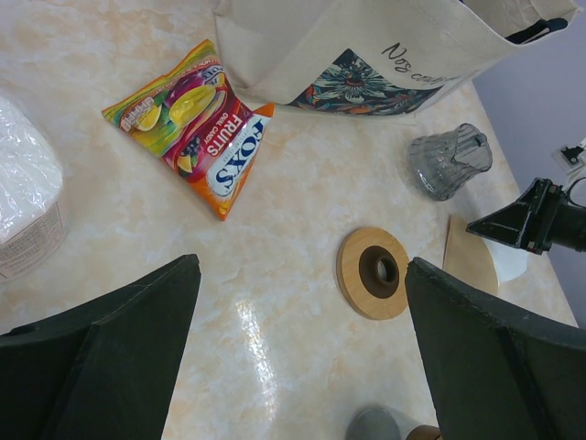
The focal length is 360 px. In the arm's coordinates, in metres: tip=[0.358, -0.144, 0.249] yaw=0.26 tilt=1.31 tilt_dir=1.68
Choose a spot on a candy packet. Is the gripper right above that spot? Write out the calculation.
Candy packet: at (197, 125)
Spot straight below the gripper: (182, 324)
Gap right in the picture ≈ -0.023 m (as if seen from straight overhead; perspective puts the point's pixel right of the landing spot)
Gap up in the picture ≈ 0.178 m
Picture right, in the arm's axes = (cos(yaw), sin(yaw)) = (cos(0.26), sin(0.26)) = (0.966, 0.257)
Picture up, in the arm's axes = (-sin(yaw), cos(yaw)) = (-0.257, 0.966)
Move = gap right × picture right + gap up × picture up = -0.023 × (0.966, 0.257) + 0.178 × (-0.257, 0.966) = (-0.068, 0.166) m
Target = tip + move = (0.358, -0.144) + (-0.068, 0.166) = (0.290, 0.022) m
Length of the move = √((-0.068)² + 0.166²) = 0.179 m
Lined up (within 0.02 m)? 0.179 ≥ 0.02, so no
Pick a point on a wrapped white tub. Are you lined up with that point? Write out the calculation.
Wrapped white tub: at (22, 205)
Spot straight below the gripper: (182, 324)
Gap right in the picture ≈ -0.123 m
Gap up in the picture ≈ 0.047 m
Picture right, in the arm's axes = (cos(yaw), sin(yaw)) = (cos(0.26), sin(0.26)) = (0.966, 0.257)
Picture up, in the arm's axes = (-sin(yaw), cos(yaw)) = (-0.257, 0.966)
Move = gap right × picture right + gap up × picture up = -0.123 × (0.966, 0.257) + 0.047 × (-0.257, 0.966) = (-0.131, 0.014) m
Target = tip + move = (0.358, -0.144) + (-0.131, 0.014) = (0.227, -0.130) m
Length of the move = √((-0.131)² + 0.014²) = 0.132 m
Lined up (within 0.02 m)? 0.132 ≥ 0.02, so no
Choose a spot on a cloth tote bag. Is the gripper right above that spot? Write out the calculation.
Cloth tote bag: at (366, 55)
Spot straight below the gripper: (182, 324)
Gap right in the picture ≈ 0.111 m
Gap up in the picture ≈ 0.247 m
Picture right, in the arm's axes = (cos(yaw), sin(yaw)) = (cos(0.26), sin(0.26)) = (0.966, 0.257)
Picture up, in the arm's axes = (-sin(yaw), cos(yaw)) = (-0.257, 0.966)
Move = gap right × picture right + gap up × picture up = 0.111 × (0.966, 0.257) + 0.247 × (-0.257, 0.966) = (0.044, 0.267) m
Target = tip + move = (0.358, -0.144) + (0.044, 0.267) = (0.402, 0.123) m
Length of the move = √(0.044² + 0.267²) = 0.271 m
Lined up (within 0.02 m)? 0.271 ≥ 0.02, so no
